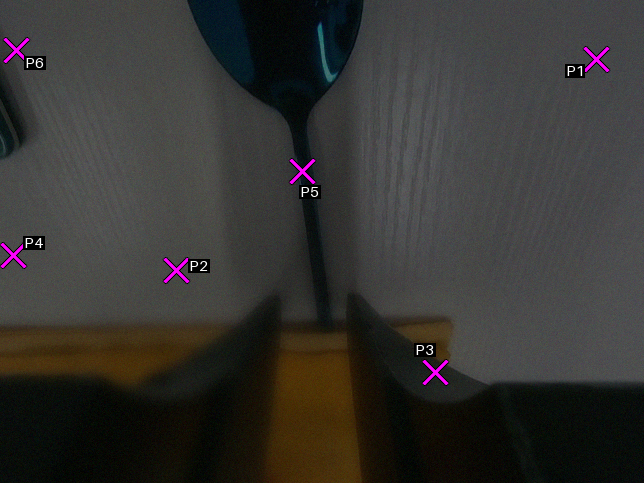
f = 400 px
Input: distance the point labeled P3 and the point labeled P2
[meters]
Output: 0.097 m
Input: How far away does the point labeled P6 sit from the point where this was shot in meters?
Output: 0.100 m
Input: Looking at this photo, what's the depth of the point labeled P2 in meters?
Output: 0.138 m
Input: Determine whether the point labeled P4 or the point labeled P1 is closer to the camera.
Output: the point labeled P1
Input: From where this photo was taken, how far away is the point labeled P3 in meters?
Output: 0.077 m
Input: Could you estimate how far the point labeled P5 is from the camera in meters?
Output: 0.119 m
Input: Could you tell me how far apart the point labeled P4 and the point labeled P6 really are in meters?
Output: 0.067 m
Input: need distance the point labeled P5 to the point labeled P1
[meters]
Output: 0.087 m
